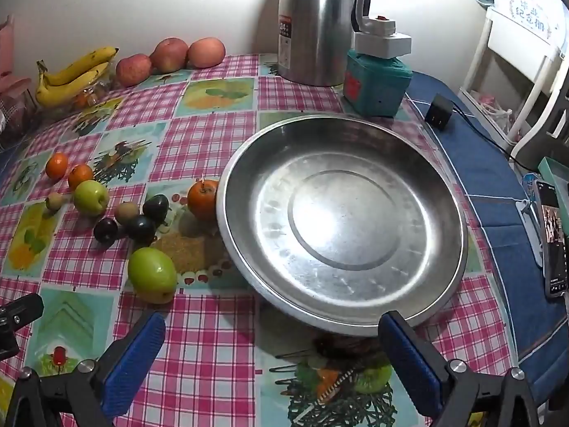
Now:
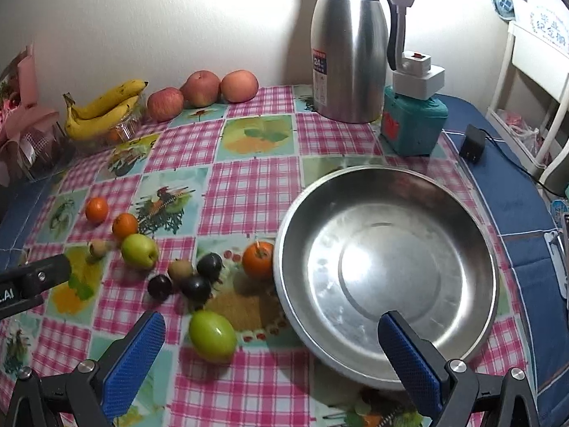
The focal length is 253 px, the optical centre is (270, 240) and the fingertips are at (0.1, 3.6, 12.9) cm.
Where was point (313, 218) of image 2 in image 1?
[263, 161]
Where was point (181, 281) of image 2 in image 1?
[126, 222]
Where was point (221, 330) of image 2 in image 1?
[161, 266]
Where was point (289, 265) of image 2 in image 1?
[234, 205]
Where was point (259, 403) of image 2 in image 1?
[199, 352]
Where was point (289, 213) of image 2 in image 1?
[236, 154]
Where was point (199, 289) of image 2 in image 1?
[143, 229]
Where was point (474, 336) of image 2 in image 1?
[442, 287]
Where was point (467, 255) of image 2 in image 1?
[432, 207]
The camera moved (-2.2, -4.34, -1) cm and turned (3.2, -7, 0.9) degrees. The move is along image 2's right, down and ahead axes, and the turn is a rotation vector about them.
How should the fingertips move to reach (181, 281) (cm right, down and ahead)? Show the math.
Same point in image 1: (126, 222)
Lens distortion: too large to triangulate
Estimated depth ≈ 24.3 cm
Right of the camera ≈ -9.0 cm
Down from the camera ≈ 4.1 cm
Offset = (right, down, depth) - fingertips = (-9.0, 4.1, 24.3) - (0.1, 3.6, 12.9) = (-9.1, 0.5, 11.4) cm
Would closing now pinch that exact spot? no
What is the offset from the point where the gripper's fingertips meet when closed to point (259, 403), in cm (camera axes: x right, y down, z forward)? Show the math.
Same point in image 1: (199, 352)
Lens distortion: too large to triangulate
Estimated depth ≈ 18.0 cm
Right of the camera ≈ -0.9 cm
Down from the camera ≈ 13.7 cm
Offset = (right, down, depth) - fingertips = (-0.9, 13.7, 18.0) - (0.1, 3.6, 12.9) = (-1.0, 10.1, 5.1) cm
Would closing now pinch that exact spot? no
